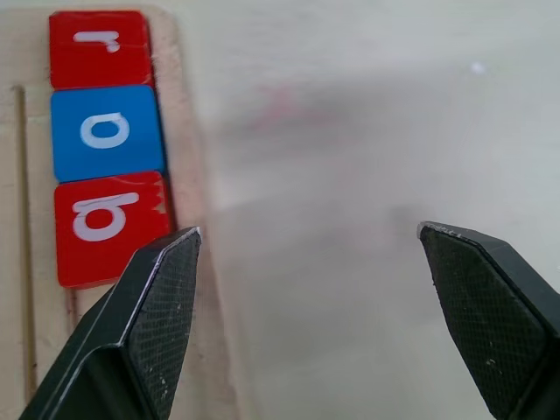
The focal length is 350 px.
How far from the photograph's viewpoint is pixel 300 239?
11.3 cm

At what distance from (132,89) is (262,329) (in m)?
0.088

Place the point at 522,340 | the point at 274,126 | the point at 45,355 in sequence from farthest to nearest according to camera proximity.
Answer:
the point at 274,126
the point at 45,355
the point at 522,340

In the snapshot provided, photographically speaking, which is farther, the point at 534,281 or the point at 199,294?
the point at 199,294

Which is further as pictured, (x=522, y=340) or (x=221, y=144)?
(x=221, y=144)

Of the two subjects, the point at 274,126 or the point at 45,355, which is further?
the point at 274,126

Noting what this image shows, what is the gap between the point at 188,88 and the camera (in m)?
0.123

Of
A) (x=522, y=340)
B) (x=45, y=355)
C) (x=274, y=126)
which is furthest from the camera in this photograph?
(x=274, y=126)

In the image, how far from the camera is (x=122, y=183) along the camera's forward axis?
104mm

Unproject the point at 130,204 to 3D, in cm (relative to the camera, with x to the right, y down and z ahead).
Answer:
(-4.3, -0.2, 10.3)

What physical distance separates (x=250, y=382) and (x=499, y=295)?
2.66 inches

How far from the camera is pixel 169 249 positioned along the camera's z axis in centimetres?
7.6

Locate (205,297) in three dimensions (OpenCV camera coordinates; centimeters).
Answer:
(-2.1, 2.6, 10.2)

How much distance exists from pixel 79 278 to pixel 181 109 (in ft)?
0.207

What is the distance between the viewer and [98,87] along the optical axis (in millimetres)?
112

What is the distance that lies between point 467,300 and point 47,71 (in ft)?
0.468

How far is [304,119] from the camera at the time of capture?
12.7 centimetres

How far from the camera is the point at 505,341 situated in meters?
0.065

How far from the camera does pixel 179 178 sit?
0.111 metres

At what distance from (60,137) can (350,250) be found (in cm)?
9.8

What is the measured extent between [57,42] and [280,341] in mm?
121

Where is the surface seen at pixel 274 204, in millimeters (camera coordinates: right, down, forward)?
(0, -2, 116)

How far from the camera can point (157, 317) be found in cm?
6.6
